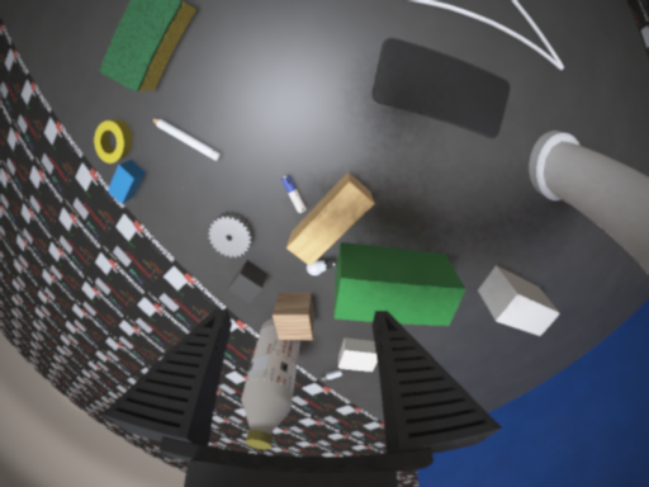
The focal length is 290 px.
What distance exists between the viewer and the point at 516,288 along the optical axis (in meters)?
0.313

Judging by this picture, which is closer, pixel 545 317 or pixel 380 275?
pixel 380 275

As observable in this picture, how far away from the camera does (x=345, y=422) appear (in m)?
1.706

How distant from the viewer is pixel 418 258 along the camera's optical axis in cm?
33.4

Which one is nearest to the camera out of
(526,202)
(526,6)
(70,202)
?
(526,6)

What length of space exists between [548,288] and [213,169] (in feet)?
1.755

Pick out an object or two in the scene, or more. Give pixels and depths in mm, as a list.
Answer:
- gear (231,233): 331 mm
- bulb (321,266): 348 mm
- pen (188,138): 284 mm
- battery (293,193): 311 mm
- block (330,218): 290 mm
- cube (247,282): 343 mm

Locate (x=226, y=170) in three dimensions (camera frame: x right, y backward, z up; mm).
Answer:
(-114, -311, 84)

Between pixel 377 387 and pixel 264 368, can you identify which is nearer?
pixel 264 368

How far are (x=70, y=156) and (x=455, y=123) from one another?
1451mm

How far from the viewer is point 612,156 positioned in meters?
0.260

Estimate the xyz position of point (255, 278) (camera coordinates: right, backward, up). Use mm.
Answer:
(-87, -352, -44)

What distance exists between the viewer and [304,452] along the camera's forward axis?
2.033 metres

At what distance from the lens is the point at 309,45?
24.3 cm

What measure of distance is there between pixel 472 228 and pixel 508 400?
54.2cm

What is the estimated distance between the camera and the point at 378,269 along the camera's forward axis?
30.3cm

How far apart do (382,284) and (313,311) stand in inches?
5.92

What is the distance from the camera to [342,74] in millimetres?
257
